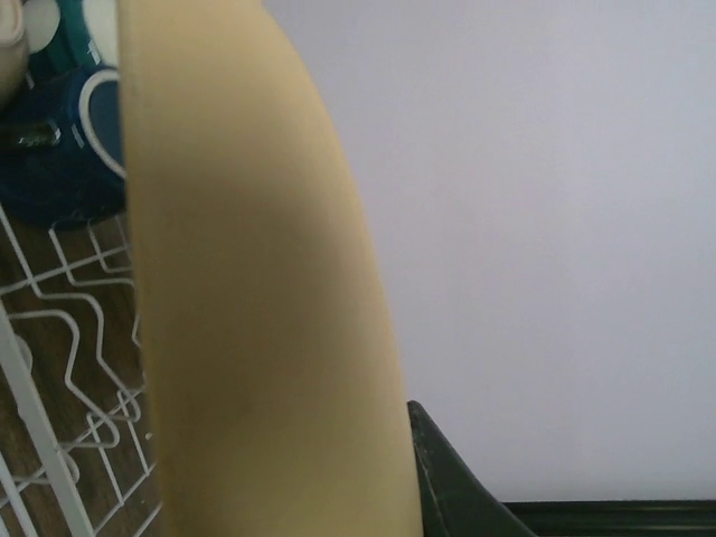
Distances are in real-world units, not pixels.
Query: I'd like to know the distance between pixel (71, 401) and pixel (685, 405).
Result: 23.9 inches
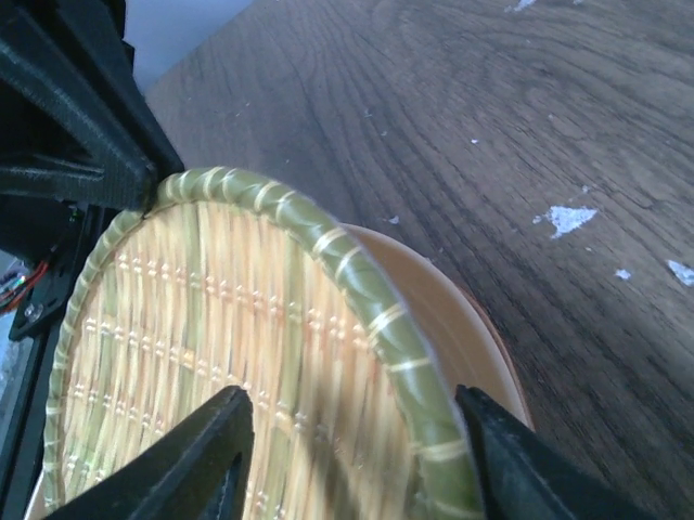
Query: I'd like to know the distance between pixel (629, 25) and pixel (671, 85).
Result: 1.9 inches
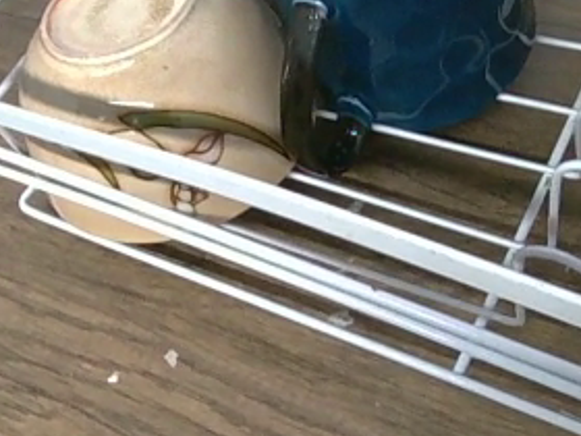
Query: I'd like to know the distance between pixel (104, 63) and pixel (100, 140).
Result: 3.1 inches
